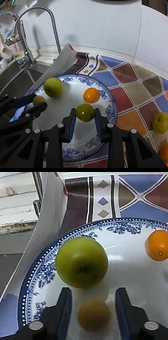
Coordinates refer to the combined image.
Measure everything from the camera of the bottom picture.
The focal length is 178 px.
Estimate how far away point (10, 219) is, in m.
0.30
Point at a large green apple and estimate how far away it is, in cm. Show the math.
Location: (81, 262)
Edges: (72, 238), (90, 287)
Apparent size = sqrt((90 - 72)**2 + (287 - 238)**2) = 52 px
Real size ~ 4.8 cm
Depth = focal length * real size / apparent size = 178 * 4.8 / 52 = 16.4 cm
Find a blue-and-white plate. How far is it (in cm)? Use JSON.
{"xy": [49, 279], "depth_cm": 17.9}
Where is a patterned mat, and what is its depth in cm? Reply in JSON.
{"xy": [153, 201], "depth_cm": 29.1}
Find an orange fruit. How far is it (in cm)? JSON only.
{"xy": [160, 244], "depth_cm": 18.1}
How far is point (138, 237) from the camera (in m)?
0.22
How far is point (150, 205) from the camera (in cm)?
28.6
